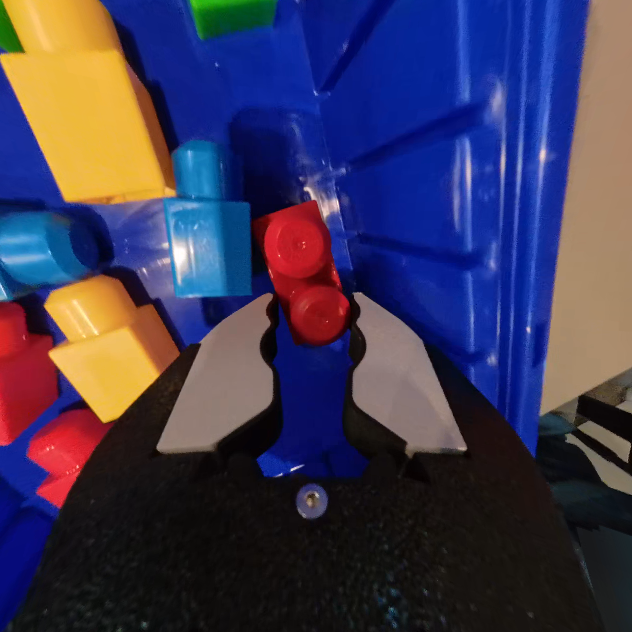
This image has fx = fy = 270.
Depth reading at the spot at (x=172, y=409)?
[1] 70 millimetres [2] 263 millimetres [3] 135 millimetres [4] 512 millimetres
1
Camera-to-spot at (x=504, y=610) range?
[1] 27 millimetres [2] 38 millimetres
2
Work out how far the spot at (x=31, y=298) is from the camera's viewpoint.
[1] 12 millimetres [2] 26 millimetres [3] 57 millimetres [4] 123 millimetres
4
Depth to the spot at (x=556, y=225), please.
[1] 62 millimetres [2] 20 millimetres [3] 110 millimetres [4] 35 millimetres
1
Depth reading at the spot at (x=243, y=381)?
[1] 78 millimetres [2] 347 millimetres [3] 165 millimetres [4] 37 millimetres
1
